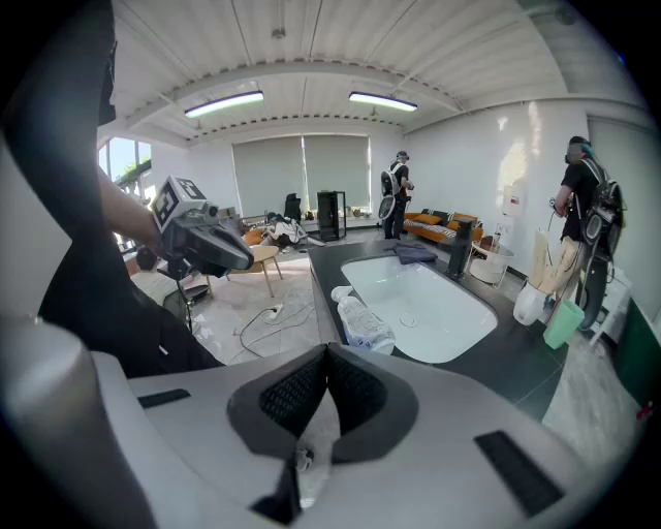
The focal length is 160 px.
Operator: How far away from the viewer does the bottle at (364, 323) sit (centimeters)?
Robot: 22.4
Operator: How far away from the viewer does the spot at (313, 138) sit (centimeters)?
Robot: 322.7
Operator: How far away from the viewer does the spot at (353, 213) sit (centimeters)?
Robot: 406.7
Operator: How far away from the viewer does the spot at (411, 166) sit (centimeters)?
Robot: 344.1
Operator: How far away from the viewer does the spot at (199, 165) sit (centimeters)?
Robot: 277.2
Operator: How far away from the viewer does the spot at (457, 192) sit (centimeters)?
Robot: 247.1
